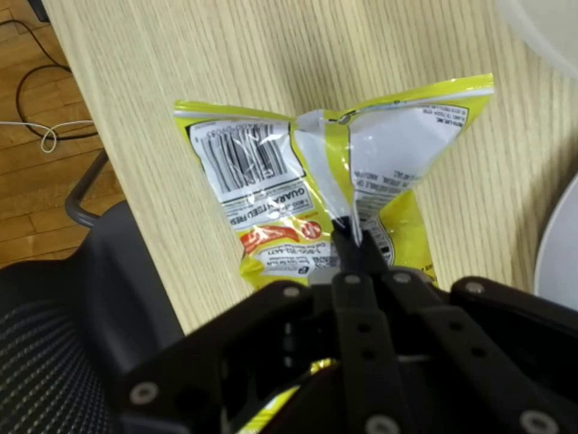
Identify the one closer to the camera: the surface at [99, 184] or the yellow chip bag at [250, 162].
yellow chip bag at [250, 162]

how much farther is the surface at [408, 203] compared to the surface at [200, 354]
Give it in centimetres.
7.5

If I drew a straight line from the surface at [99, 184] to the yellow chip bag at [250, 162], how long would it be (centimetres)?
98.5

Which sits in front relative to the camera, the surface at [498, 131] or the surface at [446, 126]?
surface at [446, 126]

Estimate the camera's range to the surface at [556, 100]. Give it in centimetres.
26.0

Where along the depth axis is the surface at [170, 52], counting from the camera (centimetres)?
27.2

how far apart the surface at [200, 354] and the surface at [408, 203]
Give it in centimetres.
10.5

